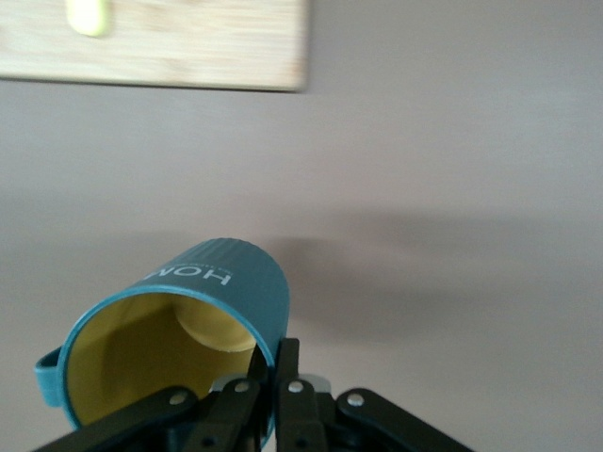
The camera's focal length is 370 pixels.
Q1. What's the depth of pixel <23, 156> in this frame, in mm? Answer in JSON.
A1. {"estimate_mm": 312}

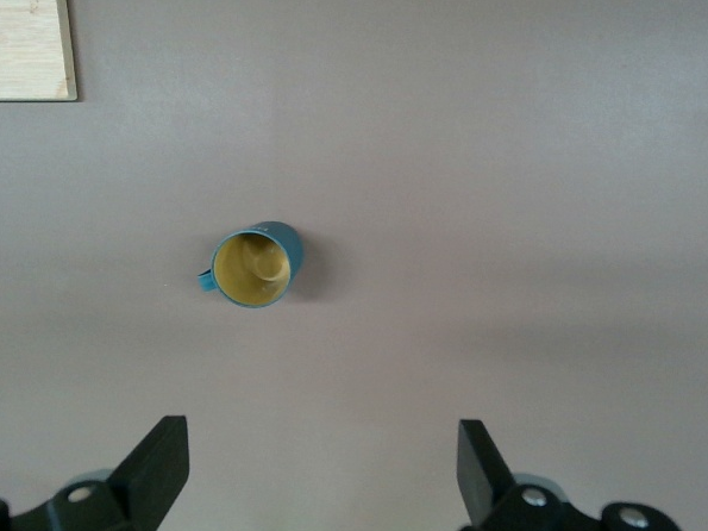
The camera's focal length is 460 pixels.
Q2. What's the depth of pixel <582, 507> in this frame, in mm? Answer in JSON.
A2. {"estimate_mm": 618}

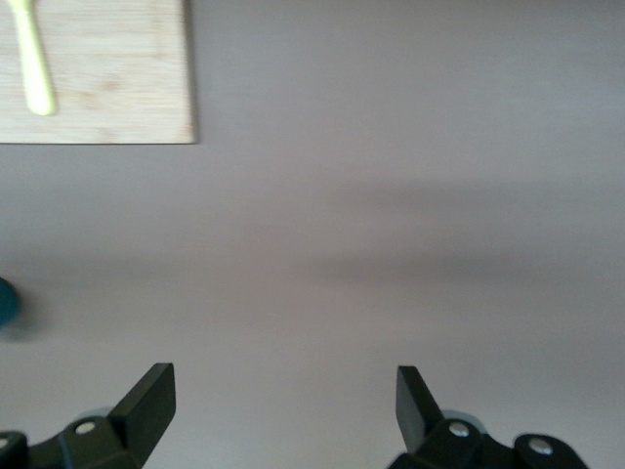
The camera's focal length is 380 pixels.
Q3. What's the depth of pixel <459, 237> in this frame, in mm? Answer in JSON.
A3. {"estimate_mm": 473}

